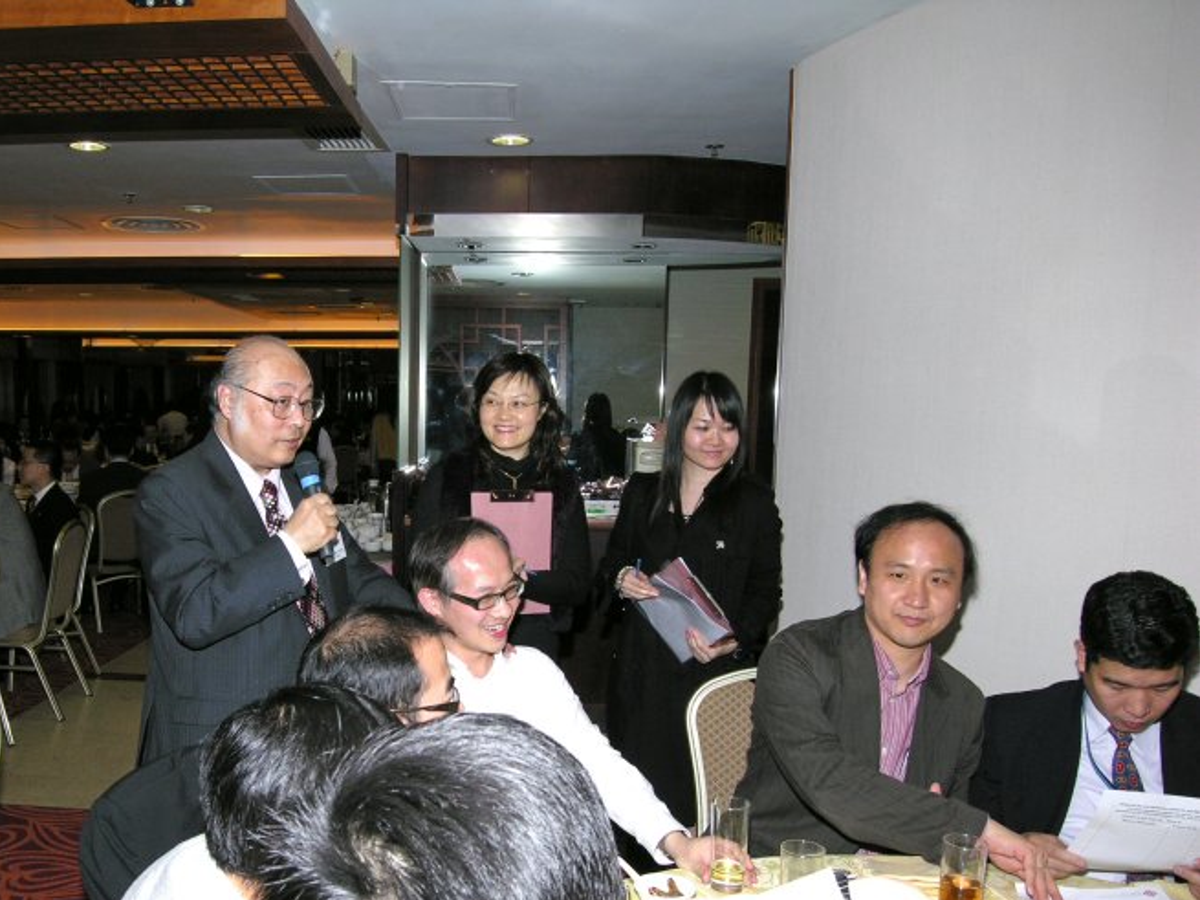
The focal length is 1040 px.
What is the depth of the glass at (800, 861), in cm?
163.7
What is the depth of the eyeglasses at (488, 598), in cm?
201.3
